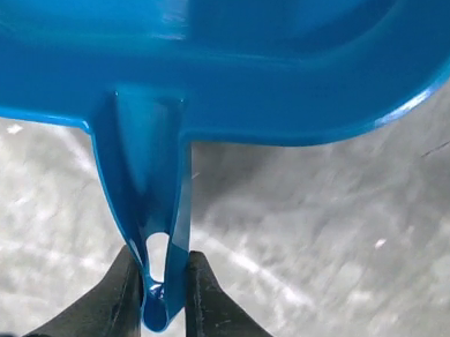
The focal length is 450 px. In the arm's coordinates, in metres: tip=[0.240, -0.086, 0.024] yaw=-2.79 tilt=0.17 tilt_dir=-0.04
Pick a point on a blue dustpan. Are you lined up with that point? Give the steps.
Blue dustpan: at (156, 39)
Where the gripper would land: (170, 258)
Gap right in the picture ~ -0.004 m
Gap up in the picture ~ 0.070 m
Picture right, in the arm's axes = (cos(yaw), sin(yaw)) = (cos(-2.79), sin(-2.79)) = (-0.939, -0.344)
Picture up, in the arm's axes = (-sin(yaw), cos(yaw)) = (0.344, -0.939)
Move = gap right * picture right + gap up * picture up = -0.004 * (-0.939, -0.344) + 0.070 * (0.344, -0.939) = (0.028, -0.064) m
Goal = tip + move = (0.240, -0.086) + (0.028, -0.064) = (0.268, -0.150) m
Length of the move = sqrt(0.028**2 + (-0.064)**2) = 0.070 m
Lined up (within 0.02 m)? 0.070 >= 0.02, so no
